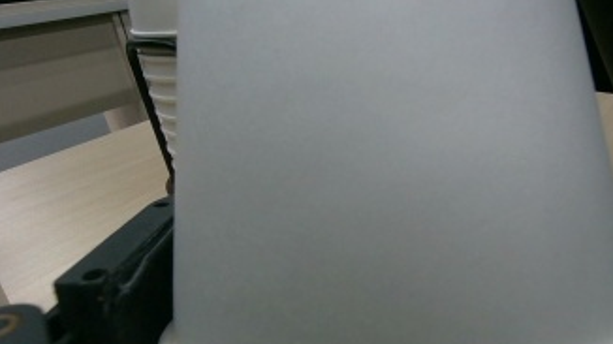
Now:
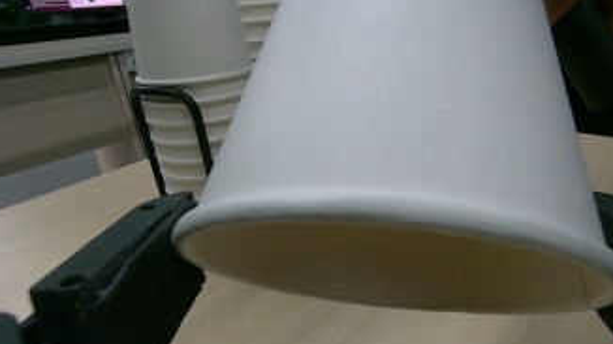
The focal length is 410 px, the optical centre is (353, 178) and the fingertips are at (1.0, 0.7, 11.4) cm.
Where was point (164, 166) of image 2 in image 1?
[165, 124]
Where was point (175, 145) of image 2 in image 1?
[175, 101]
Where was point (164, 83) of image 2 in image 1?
[161, 34]
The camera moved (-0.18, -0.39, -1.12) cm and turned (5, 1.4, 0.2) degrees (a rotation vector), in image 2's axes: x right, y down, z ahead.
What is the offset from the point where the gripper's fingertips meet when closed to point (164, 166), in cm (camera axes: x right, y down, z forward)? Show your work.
Match in image 1: (165, 124)
Lens distortion: small
Without the rotation = (165, 124) rotated by (-5, -1.4, -0.2) degrees = (154, 160)
Shift in x = 154 − 164 = -10 px
Pixels from centre = 154 − 353 = -199 px
Depth = (focal length × move right − pixels from centre × move ahead) / shift = (410 × (-0.18) − (-199) × (-1.12)) / (-10) = (-73.8 − 222.88) / (-10) = -296.68 / (-10) = 29.7 cm
Right of the camera = (x − centre x) × depth / focal length = (164 − 353) × 29.7 / 410 = -13.7 cm
Down from the camera = (y − centre y) × depth / focal length = (166 − 178) × 29.7 / 410 = -0.9 cm
From the fingertips = (right, down, depth) − fingertips = (-13.7, -0.9, 29.7) − (1.0, 0.7, 11.4) = (-14.7, -1.6, 18.3) cm
Would closing now pinch that exact spot? no
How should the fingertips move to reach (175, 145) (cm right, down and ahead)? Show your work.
Match in image 1: (175, 101)
Lens distortion: small
Without the rotation = (175, 101) rotated by (-5, -1.4, -0.2) degrees = (165, 138)
Shift in x = 165 − 175 = -10 px
Pixels from centre = 165 − 353 = -188 px
Depth = (focal length × move right − pixels from centre × move ahead) / shift = (410 × (-0.18) − (-188) × (-1.12)) / (-10) = (-73.8 − 210.56) / (-10) = -284.36 / (-10) = 28.4 cm
Right of the camera = (x − centre x) × depth / focal length = (175 − 353) × 28.4 / 410 = -12.3 cm
Down from the camera = (y − centre y) × depth / focal length = (145 − 178) × 28.4 / 410 = -2.3 cm
From the fingertips = (right, down, depth) − fingertips = (-12.3, -2.3, 28.4) − (1.0, 0.7, 11.4) = (-13.3, -3.0, 17.0) cm
Would closing now pinch that exact spot? no
